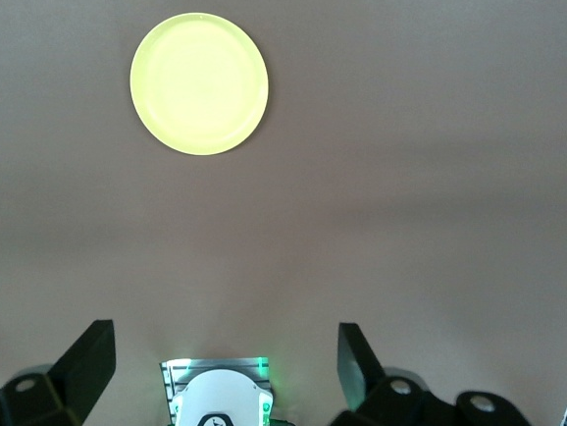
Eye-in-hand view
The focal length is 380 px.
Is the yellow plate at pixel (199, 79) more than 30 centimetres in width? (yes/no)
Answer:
no
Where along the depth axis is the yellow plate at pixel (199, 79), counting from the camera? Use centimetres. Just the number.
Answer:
51.9
